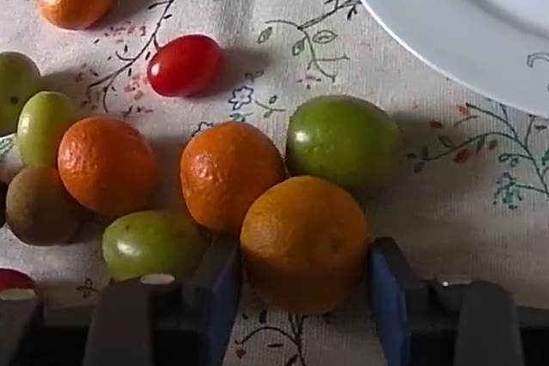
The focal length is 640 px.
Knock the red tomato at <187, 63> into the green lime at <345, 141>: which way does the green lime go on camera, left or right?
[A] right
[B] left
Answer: [A]
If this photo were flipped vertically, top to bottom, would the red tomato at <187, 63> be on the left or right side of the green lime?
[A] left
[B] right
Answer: [A]
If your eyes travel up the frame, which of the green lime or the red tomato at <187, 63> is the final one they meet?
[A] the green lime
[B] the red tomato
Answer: [B]
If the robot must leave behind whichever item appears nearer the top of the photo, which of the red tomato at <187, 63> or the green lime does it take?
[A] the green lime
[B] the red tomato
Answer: [A]
